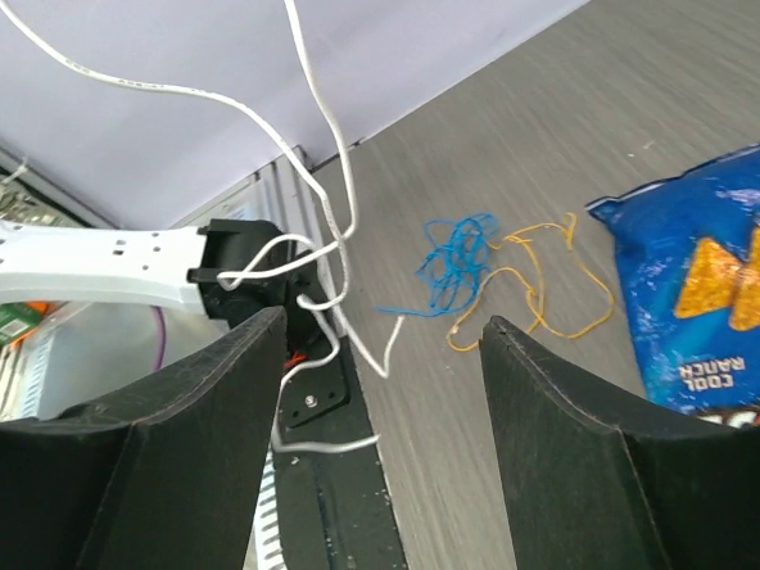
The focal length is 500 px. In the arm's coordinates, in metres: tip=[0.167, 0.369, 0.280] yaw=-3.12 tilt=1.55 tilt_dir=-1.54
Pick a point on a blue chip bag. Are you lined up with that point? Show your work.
Blue chip bag: pixel (706, 239)
Where the gripper would land, going straight down: (561, 508)
Error right in the image ≈ 0.139 m
Error up in the image ≈ 0.151 m
Image right, in the arm's axes = (cos(yaw), sin(yaw)) = (cos(-3.12), sin(-3.12)) = (-1.000, -0.022)
Image up, in the arm's axes = (-sin(yaw), cos(yaw)) = (0.022, -1.000)
Move = error right × image right + error up × image up = 0.139 × (-1.000, -0.022) + 0.151 × (0.022, -1.000) = (-0.136, -0.154) m
Target = tip + move = (0.167, 0.369) + (-0.136, -0.154) = (0.031, 0.215) m
Length of the move = √((-0.136)² + (-0.154)²) = 0.205 m
Lined up (within 0.02 m)? 0.205 ≥ 0.02, so no
